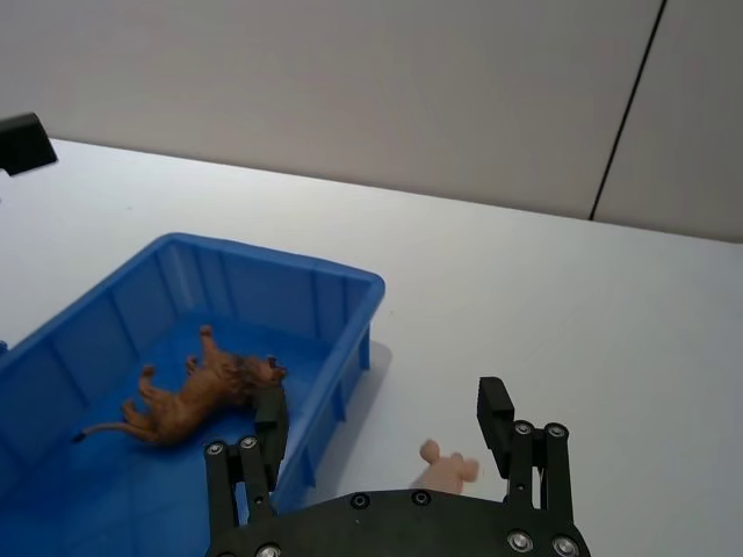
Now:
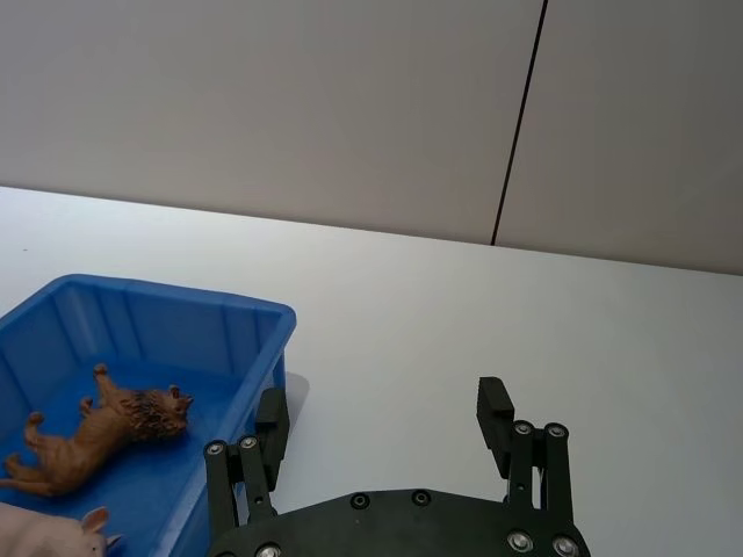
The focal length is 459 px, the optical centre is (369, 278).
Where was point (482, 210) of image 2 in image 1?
[581, 181]
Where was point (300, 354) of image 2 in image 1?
[386, 322]
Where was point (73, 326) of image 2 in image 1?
[174, 282]
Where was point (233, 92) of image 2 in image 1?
[325, 52]
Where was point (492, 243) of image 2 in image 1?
[591, 217]
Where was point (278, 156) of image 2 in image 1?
[366, 119]
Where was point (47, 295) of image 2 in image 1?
[152, 252]
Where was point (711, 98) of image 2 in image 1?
out of view
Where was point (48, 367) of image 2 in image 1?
[152, 319]
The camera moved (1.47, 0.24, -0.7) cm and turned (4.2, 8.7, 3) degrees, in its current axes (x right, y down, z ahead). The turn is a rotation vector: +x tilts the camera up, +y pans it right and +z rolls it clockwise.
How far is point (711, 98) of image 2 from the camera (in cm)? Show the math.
Match in image 1: out of view, so can't triangulate
Estimated depth ≈ 43.0 cm
